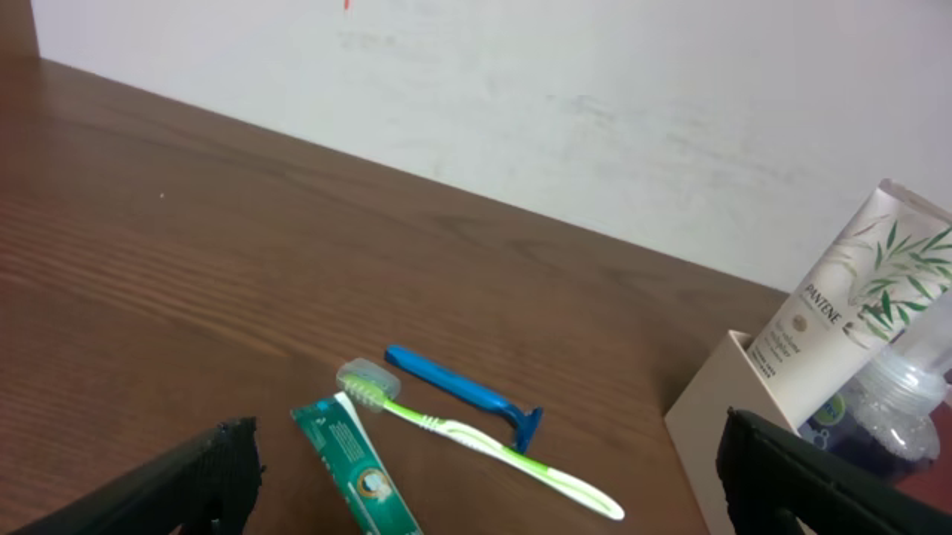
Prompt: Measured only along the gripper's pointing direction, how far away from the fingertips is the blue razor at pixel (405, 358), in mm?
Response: 197 mm

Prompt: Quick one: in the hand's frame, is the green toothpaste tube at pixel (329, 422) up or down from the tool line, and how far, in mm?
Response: 124 mm down

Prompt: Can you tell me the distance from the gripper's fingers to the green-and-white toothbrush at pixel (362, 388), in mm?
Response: 216 mm

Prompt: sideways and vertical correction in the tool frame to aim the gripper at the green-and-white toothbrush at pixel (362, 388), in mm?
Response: 71 mm to the left, 124 mm down

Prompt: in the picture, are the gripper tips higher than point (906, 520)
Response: yes

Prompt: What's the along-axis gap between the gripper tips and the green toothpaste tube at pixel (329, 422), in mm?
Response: 134 mm

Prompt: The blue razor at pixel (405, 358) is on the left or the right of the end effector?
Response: left

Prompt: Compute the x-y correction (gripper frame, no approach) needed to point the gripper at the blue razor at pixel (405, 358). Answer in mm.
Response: 50 mm to the left, 127 mm down

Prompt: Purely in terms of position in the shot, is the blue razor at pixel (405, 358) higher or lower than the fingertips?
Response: higher

